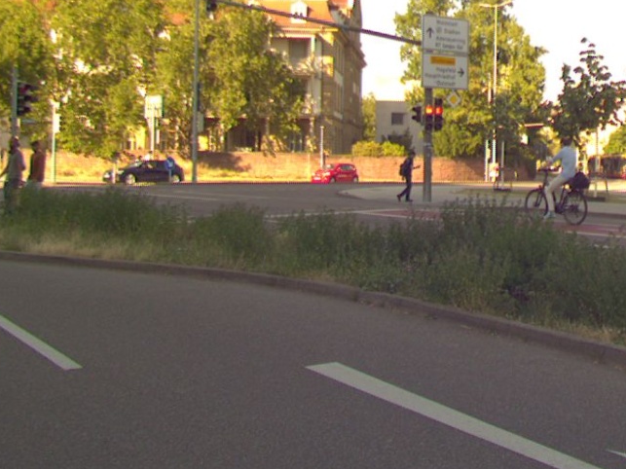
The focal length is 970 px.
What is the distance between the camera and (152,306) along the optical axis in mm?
10300

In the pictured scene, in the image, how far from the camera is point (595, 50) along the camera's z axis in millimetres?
33182

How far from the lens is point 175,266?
1285 cm

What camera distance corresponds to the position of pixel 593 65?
3307 cm

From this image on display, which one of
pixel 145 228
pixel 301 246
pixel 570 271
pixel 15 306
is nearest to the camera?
pixel 570 271

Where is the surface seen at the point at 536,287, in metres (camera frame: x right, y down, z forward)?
(2.08, 0.48, 8.89)

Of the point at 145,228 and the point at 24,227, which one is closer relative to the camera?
the point at 145,228

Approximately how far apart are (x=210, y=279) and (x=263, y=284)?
3.22 ft

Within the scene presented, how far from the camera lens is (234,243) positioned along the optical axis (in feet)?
41.9

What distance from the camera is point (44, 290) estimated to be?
1194cm

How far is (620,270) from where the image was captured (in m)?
7.73

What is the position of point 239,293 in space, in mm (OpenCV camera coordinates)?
(-733, 598, 10876)

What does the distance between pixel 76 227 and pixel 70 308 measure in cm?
875

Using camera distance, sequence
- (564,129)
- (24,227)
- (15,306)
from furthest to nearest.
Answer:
(564,129)
(24,227)
(15,306)

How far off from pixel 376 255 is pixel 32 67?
2701 inches

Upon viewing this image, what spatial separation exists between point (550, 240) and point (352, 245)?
3.10 metres

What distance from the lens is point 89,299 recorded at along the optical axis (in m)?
10.9

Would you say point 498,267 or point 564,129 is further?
point 564,129

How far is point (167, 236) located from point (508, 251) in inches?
333

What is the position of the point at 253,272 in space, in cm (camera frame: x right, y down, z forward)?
(-65, 42, 1183)

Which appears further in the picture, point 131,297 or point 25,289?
point 25,289

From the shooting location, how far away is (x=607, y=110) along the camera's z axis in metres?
32.4

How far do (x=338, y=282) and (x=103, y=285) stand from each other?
9.83 ft
